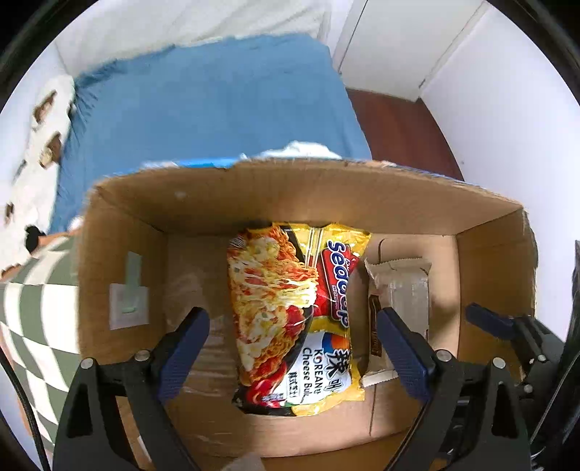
Q1. Is the yellow-red Sedaap noodle packet at (290, 319) or is the blue blanket at (217, 97) the farther one from the camera?
A1. The blue blanket

Q2. Estimate, in the real 3D scene, the distance from the blue blanket at (217, 97) to the yellow-red Sedaap noodle packet at (290, 319).
A2. 78.8 centimetres

Q3. What's the distance from my viewpoint to the spot at (386, 249)?
A3. 19.0 centimetres

Q4. in the picture how much farther away the spot at (460, 325) is than the cardboard box at (362, 195)
A4. 7.7 centimetres

Q5. Estimate how far from the lens the spot at (163, 324) is.
A5. 15.2 centimetres

